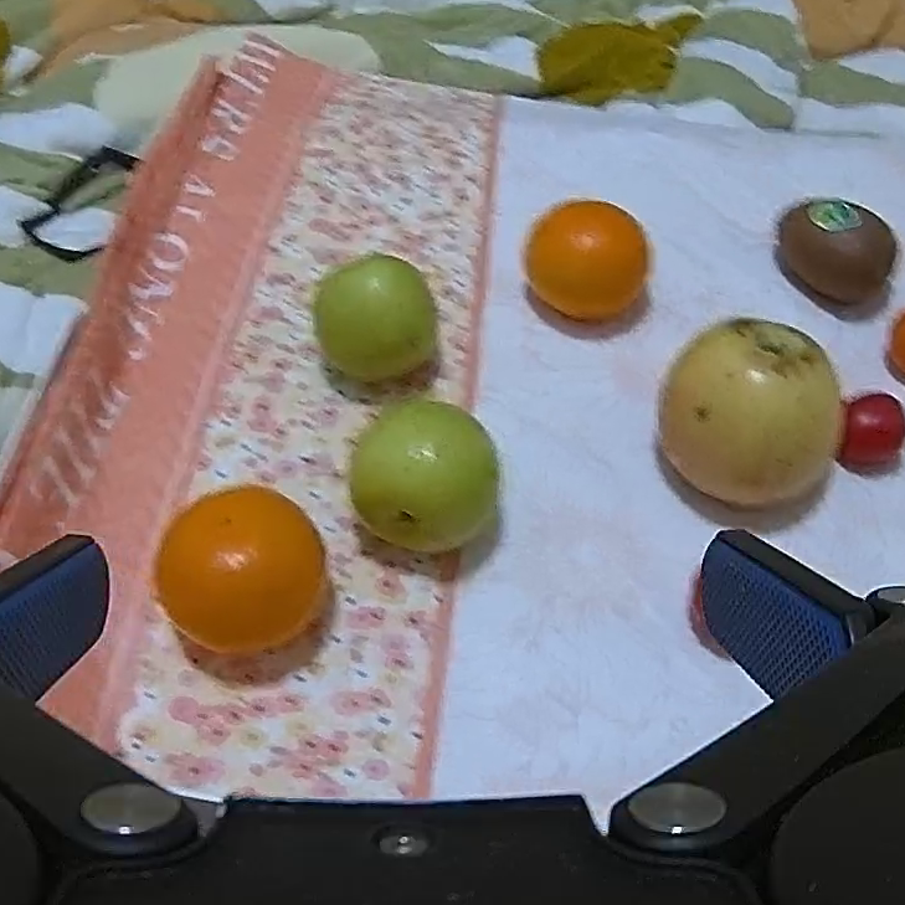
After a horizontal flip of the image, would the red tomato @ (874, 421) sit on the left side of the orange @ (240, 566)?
yes
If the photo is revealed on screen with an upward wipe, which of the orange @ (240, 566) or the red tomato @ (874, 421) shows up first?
the orange
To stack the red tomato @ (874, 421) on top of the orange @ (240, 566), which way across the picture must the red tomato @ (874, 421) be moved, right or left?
left
